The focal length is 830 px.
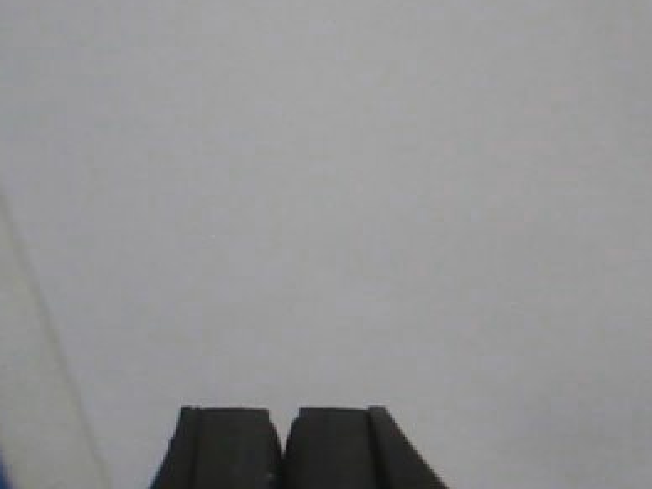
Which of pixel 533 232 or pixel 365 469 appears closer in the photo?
pixel 365 469

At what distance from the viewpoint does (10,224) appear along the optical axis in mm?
308

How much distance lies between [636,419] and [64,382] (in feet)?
0.697

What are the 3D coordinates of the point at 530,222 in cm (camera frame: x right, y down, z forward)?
(6.0, -0.6, 24.8)

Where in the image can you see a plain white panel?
[417, 125]

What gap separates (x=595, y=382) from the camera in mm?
248

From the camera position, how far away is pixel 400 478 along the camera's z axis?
9.7 centimetres

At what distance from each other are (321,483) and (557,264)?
0.547 feet

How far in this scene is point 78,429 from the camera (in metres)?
0.328

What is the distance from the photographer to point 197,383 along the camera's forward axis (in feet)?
0.938

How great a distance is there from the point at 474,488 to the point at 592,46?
0.135m

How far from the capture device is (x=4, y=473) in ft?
1.146

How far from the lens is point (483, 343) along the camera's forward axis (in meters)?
0.261

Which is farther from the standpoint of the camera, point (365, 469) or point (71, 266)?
point (71, 266)

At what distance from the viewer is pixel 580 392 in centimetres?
24.9

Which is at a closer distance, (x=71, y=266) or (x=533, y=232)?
(x=533, y=232)

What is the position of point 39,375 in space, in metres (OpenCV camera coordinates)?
(-0.118, 0.054, 0.339)
